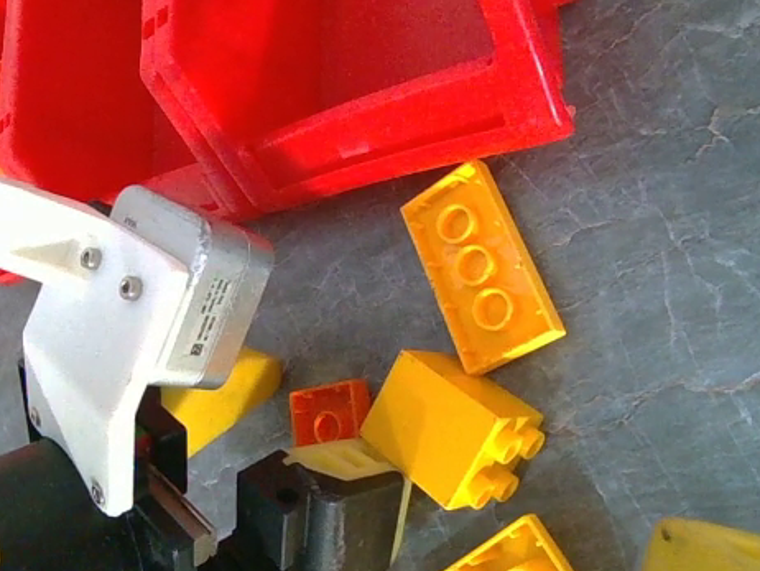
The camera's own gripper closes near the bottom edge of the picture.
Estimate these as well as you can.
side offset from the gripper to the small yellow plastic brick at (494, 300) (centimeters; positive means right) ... 5
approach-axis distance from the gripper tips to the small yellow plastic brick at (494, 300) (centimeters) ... 11
